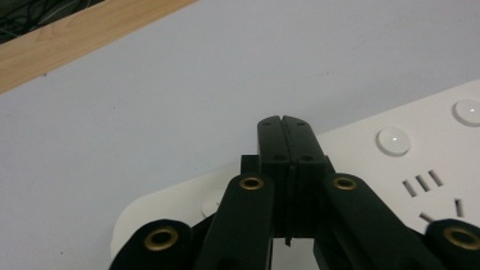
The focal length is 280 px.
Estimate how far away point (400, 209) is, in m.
0.114
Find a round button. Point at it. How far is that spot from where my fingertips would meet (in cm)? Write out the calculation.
Where the fingertips would meet: pixel (286, 158), depth ≈ 11.2 cm
Round button: pixel (392, 138), depth ≈ 12.8 cm
Ahead = object depth - fingertip depth = 12.8 - 11.2 = 1.6 cm
Right of the fingertips ≈ 5.1 cm
Down from the fingertips ≈ -0.9 cm
Straight-line distance = √(ahead² + right² + down²) = √(1.6² + 5.1² + (-0.9)²) = 5.4 cm
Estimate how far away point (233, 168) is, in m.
0.129
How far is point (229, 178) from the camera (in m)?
0.125
